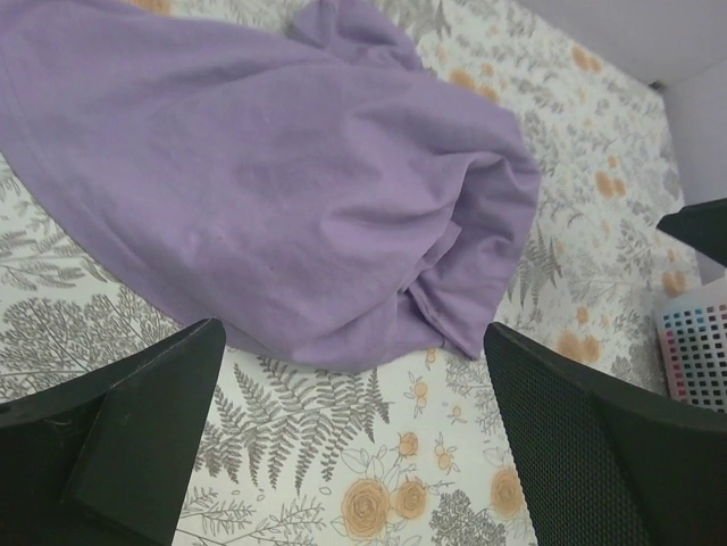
State the lateral offset of the cloth near x=301, y=190 with respect to the gripper tips. I need it in centimetres. Tell me briefly.
Just about 3.4 cm left.
Depth to the cloth near x=301, y=190, please. I need it in centimetres. Tell me briefly.
28.9 cm, roughly.
